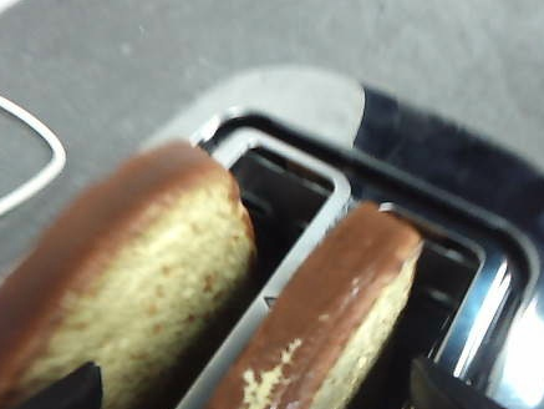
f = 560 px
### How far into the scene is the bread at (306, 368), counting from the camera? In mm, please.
114 mm

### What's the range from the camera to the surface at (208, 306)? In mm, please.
179 mm

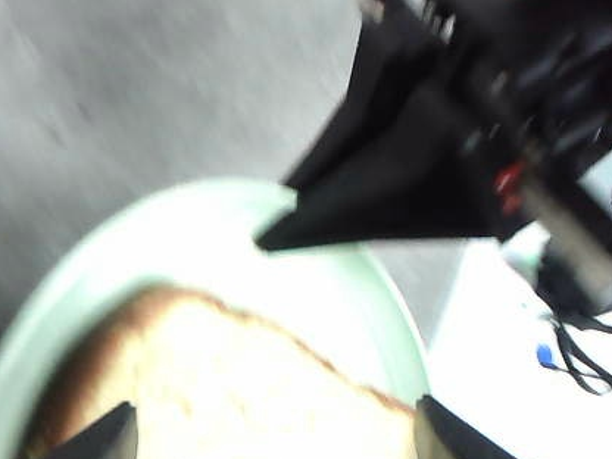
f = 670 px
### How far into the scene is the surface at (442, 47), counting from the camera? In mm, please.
214 mm

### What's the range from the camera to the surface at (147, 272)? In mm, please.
196 mm

